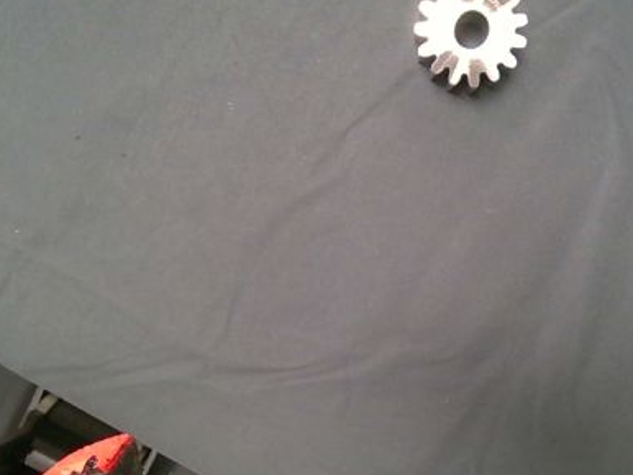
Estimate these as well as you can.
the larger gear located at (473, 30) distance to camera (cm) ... 30
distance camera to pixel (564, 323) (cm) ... 33
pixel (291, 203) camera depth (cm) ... 34
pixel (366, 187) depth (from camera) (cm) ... 34
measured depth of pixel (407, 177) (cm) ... 33
